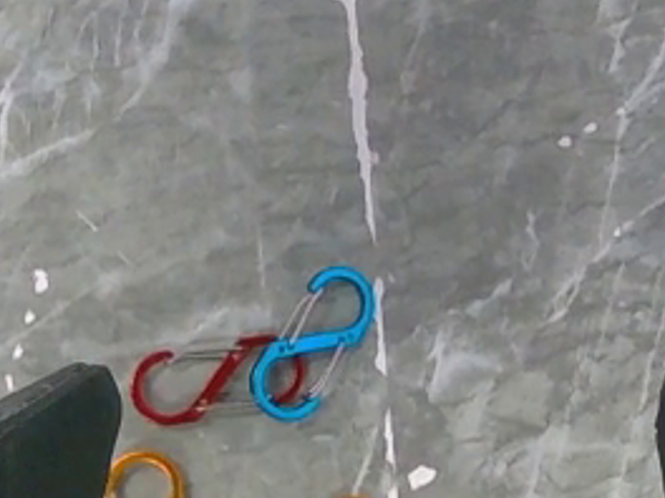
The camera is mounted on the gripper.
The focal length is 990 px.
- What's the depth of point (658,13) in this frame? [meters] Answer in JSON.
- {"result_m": 0.343}
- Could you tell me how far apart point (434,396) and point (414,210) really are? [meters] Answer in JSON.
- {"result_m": 0.060}
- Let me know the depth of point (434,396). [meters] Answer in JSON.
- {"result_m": 0.309}
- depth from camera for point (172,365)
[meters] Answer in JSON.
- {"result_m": 0.300}
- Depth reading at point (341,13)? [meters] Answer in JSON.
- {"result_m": 0.327}
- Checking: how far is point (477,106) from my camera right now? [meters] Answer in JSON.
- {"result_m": 0.328}
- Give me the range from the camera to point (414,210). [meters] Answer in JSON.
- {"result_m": 0.319}
